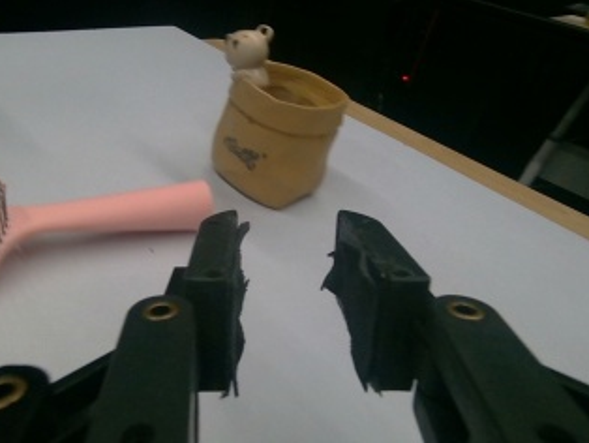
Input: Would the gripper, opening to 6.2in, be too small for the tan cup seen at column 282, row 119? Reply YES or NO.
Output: NO
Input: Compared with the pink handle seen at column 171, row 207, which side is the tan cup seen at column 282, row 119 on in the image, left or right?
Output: right
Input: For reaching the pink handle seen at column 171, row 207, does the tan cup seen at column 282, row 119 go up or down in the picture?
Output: down
